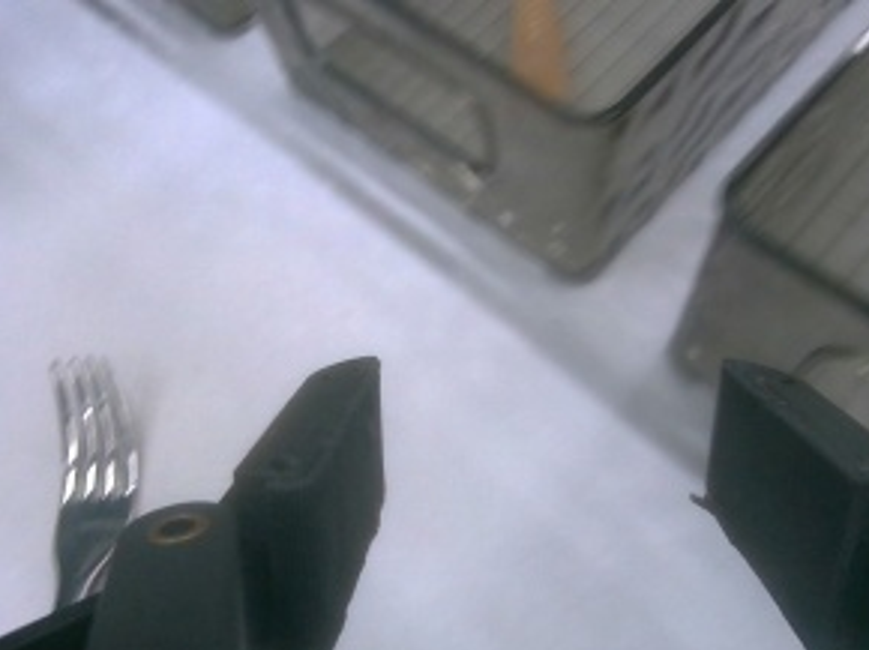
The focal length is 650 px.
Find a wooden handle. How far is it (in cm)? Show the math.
Position in the image: (537, 46)
Edges: (513, 50), (564, 50)
Span in the image = 564 - 513 = 51 px
Physical span ≈ 1.9 cm
Distance = focal length · physical span / span in the image = 650 · 1.9 / 51 = 24.2 cm
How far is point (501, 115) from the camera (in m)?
0.157
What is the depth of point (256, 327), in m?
0.216
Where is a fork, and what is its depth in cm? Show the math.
Position in the image: (97, 438)
Edges: (63, 482), (138, 481)
Span in the image = √((138 - 63)² + (482 - 481)²) = 75 px
Physical span ≈ 2.4 cm
Distance = focal length · physical span / span in the image = 650 · 2.4 / 75 = 20.8 cm
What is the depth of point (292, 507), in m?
0.068
